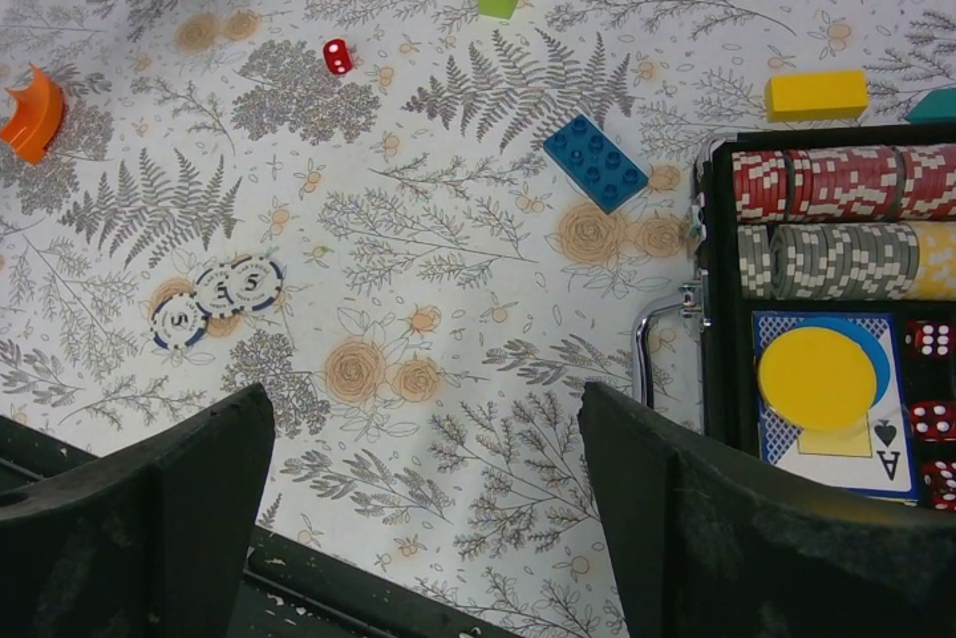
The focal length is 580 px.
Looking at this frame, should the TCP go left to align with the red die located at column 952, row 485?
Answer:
nope
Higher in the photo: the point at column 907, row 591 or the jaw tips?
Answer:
the jaw tips
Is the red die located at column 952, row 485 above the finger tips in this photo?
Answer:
nope
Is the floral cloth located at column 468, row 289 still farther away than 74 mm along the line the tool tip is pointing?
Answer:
yep
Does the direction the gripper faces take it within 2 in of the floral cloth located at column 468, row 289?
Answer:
nope
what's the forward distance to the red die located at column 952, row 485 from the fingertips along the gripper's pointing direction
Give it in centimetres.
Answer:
2.8
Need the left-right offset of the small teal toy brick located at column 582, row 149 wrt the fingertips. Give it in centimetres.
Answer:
right by 9.8
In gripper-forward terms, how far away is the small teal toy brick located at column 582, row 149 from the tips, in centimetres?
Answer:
23.9
